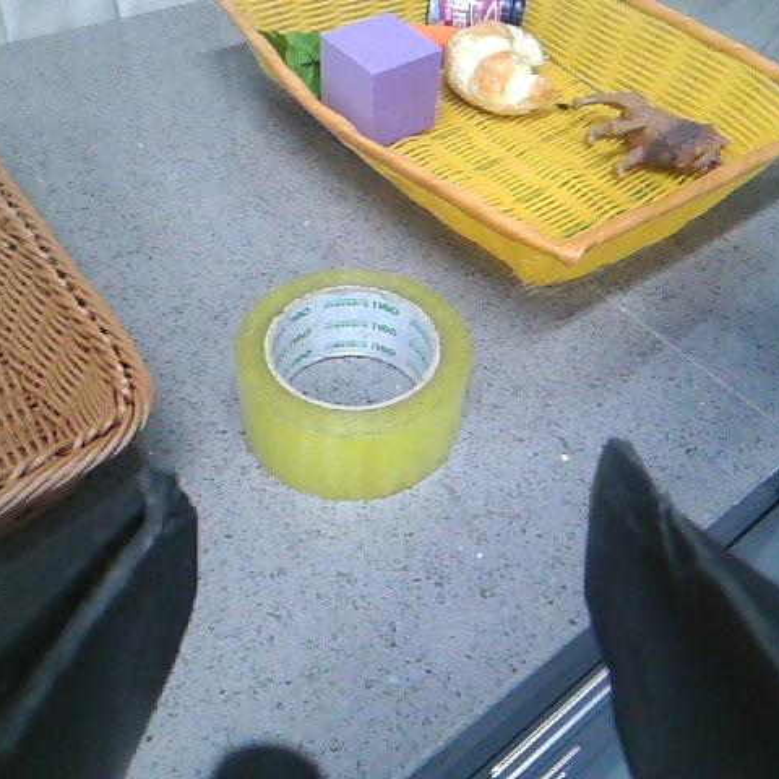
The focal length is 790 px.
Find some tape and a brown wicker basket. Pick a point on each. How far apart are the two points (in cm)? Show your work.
Tape: pixel (331, 450), depth ≈ 34.2 cm
Brown wicker basket: pixel (21, 385), depth ≈ 38.3 cm
Difference in the image plane ≈ 15.4 cm
Depth difference = 38.3 - 34.2 = 4.1 cm
Distance = √(difference in the image plane² + depth difference²) = √(15.4² + 4.1²) = 15.9 cm
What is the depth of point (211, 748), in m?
0.291
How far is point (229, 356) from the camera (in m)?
0.428
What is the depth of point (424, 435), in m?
0.353
